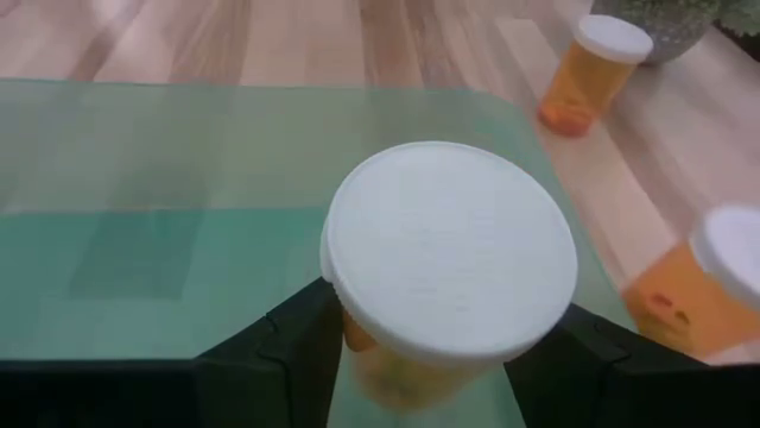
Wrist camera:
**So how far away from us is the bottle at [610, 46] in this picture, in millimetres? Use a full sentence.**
The range from the camera to the bottle at [610, 46] is 220 mm.

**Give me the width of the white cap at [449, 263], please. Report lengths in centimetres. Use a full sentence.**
To grasp the white cap at [449, 263], the gripper must open about 4.9 cm.

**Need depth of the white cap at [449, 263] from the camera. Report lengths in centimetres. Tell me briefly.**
The white cap at [449, 263] sits 7.2 cm from the camera.

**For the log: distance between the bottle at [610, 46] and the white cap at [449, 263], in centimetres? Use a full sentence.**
The real-world distance between the bottle at [610, 46] and the white cap at [449, 263] is approximately 21.8 cm.

